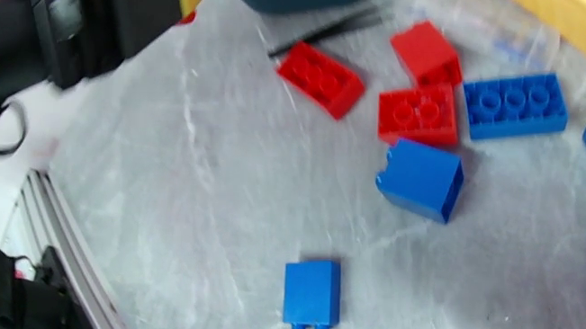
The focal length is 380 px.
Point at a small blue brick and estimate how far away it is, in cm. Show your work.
Location: (311, 293)
Opposite edges: (283, 294), (340, 294)
Apparent size = 340 − 283 = 57 px
True size ≈ 3.4 cm
Depth = focal length × true size ÷ apparent size = 380 × 3.4 ÷ 57 = 22.7 cm
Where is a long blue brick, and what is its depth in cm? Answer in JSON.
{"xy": [514, 106], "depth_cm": 19.0}
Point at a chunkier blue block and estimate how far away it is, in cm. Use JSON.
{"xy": [420, 179], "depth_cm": 19.2}
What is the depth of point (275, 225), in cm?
26.5
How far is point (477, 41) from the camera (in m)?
0.21
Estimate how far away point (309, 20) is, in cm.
31.3
